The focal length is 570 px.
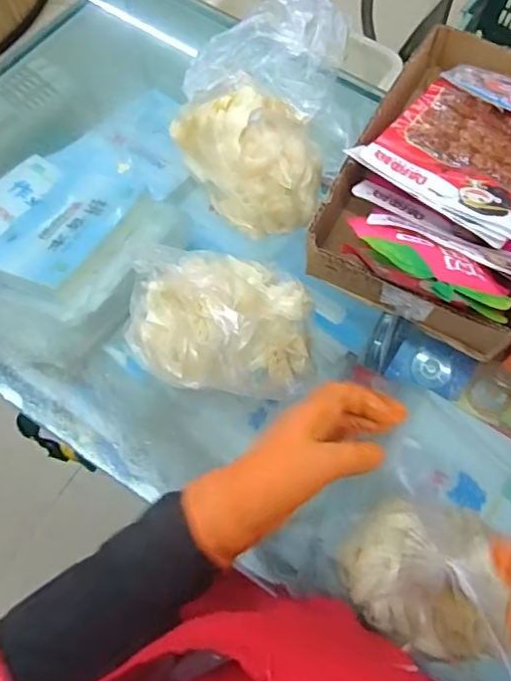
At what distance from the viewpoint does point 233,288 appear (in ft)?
1.675

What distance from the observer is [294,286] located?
1.842ft

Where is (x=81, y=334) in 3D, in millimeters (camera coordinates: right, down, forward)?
(-191, -14, 666)

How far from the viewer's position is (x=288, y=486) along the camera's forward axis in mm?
411

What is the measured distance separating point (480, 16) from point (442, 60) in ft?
2.451

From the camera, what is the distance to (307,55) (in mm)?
658

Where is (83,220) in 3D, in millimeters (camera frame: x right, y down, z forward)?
(-221, -160, 745)

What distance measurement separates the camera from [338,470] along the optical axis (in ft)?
1.338

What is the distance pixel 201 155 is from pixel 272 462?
13.49 inches

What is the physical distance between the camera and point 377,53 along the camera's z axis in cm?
101.4

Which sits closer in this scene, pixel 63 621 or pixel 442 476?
pixel 63 621

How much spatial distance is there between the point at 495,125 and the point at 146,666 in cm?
57.7

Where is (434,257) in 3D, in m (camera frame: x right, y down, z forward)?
(0.153, -0.072, 0.466)

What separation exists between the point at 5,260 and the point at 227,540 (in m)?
0.459

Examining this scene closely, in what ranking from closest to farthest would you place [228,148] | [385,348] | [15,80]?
[228,148] → [385,348] → [15,80]

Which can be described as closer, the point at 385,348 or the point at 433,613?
the point at 433,613

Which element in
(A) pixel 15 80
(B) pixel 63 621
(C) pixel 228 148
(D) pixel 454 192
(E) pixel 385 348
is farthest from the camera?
(A) pixel 15 80

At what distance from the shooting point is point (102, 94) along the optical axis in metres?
1.051

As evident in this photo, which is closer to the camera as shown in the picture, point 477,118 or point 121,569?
point 121,569

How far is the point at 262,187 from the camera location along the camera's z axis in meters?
0.581

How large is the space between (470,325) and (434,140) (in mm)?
197

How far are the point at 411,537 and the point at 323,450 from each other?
123 mm

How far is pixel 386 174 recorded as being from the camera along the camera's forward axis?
526 millimetres
